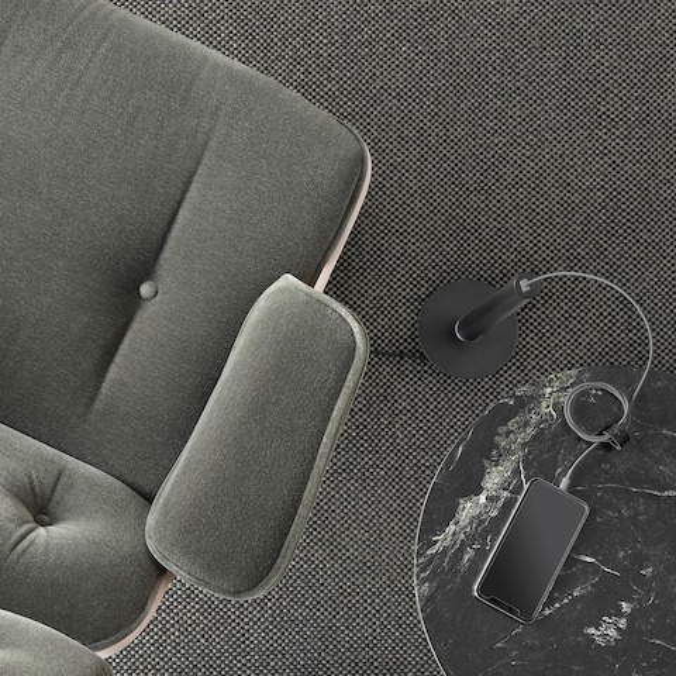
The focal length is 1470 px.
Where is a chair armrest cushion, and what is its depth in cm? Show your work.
Position in the image: (259, 444)
Edge pixels: (200, 585), (324, 297)
Span in the image = √((324 - 200)² + (585 - 297)²) = 314 px
True span ≈ 31.5 cm
Distance from the camera = focal length × true span / span in the image = 1470 × 31.5 / 314 = 147.5 cm
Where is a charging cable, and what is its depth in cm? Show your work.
Position in the image: (627, 403)
Edge pixels: (568, 487), (596, 276)
Span in the image = √((596 - 568)² + (487 - 276)²) = 213 px
True span ≈ 23.6 cm
Distance from the camera = focal length × true span / span in the image = 1470 × 23.6 / 213 = 162.9 cm
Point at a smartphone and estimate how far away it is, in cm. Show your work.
Position in the image: (531, 551)
Edge pixels: (500, 610), (562, 490)
Span in the image = √((562 - 500)² + (610 - 490)²) = 135 px
True span ≈ 14.8 cm
Distance from the camera = focal length × true span / span in the image = 1470 × 14.8 / 135 = 161.2 cm
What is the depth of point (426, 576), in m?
1.635
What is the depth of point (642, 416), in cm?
165.6
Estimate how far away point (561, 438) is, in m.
1.654
